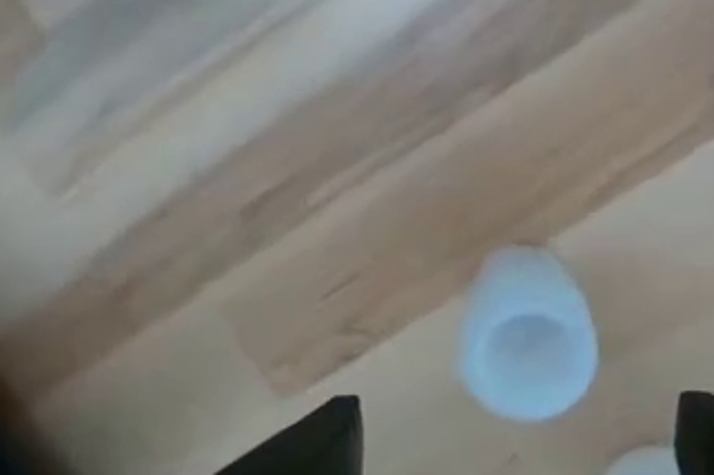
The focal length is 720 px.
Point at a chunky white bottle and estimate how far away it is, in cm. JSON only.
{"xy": [526, 365], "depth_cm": 15.9}
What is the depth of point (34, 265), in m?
0.225
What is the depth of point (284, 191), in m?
0.215
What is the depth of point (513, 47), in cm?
20.2
